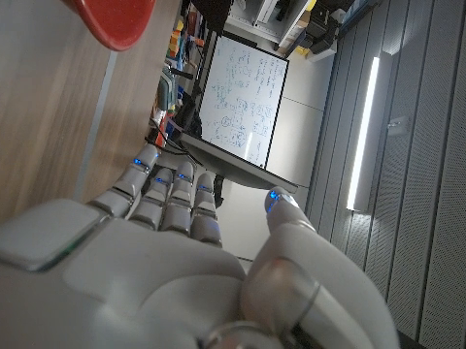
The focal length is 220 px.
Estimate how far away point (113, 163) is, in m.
0.333
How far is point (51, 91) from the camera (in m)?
0.164
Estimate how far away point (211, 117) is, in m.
2.011
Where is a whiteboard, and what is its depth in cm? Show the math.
Location: (243, 92)
Endpoints: (203, 92), (277, 109)
Apparent size = √((277 - 203)² + (109 - 92)²) = 76 px
Real size ≈ 73.4 cm
Distance = focal length × real size / apparent size = 220 × 73.4 / 76 = 212.5 cm
